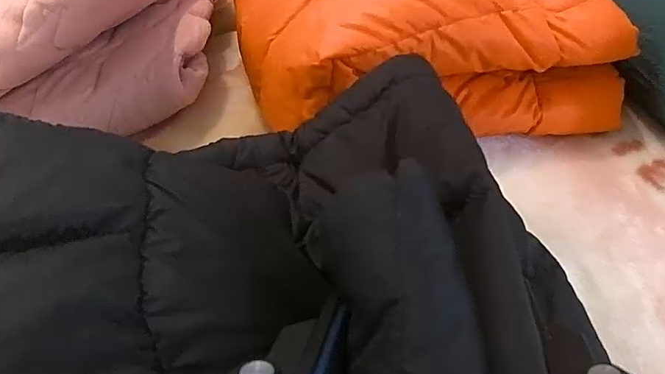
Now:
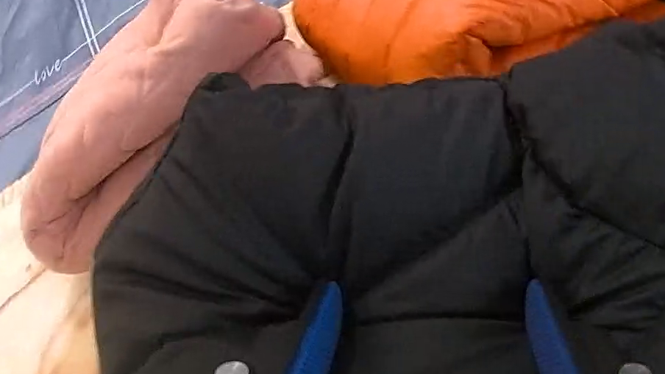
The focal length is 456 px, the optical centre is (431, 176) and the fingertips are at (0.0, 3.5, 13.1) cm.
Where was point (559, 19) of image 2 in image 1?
[463, 63]
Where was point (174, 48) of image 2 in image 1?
[49, 1]
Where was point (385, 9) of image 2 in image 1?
out of view
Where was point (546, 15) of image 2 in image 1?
[447, 55]
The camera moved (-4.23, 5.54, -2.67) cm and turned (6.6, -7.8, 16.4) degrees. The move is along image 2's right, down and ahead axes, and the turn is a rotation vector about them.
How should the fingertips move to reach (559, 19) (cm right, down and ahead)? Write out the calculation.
Match in image 1: (463, 63)
Lens distortion: too large to triangulate
Estimated depth ≈ 25.1 cm
Right of the camera ≈ 7.6 cm
Down from the camera ≈ -9.3 cm
From the fingertips = (right, down, depth) - fingertips = (7.6, -9.3, 25.1) - (0.0, 3.5, 13.1) = (7.6, -12.8, 12.0) cm
Is that point where the fingertips would close? no
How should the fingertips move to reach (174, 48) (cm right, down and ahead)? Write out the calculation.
Match in image 1: (49, 1)
Lens distortion: significant, but it mostly cancels in the depth
Without the rotation = (49, 1) rotated by (-6.6, 7.8, -16.4) degrees = (129, 164)
Disparity in y = 164 - 48 = 116 px
Pixels from centre = 164 - 176 = -12 px
Depth = (focal length · move down - pixels from centre · move ahead) / disparity = (456 · 5.54 - (-12) · (-2.67)) / 116 = (2526.24 - 32.04) / 116 = 2494.2 / 116 = 21.5 cm
Right of the camera ≈ -14.1 cm
Down from the camera ≈ -7.1 cm
From the fingertips = (right, down, depth) - fingertips = (-14.1, -7.1, 21.5) - (0.0, 3.5, 13.1) = (-14.1, -10.6, 8.4) cm
Is that point where the fingertips would close? no
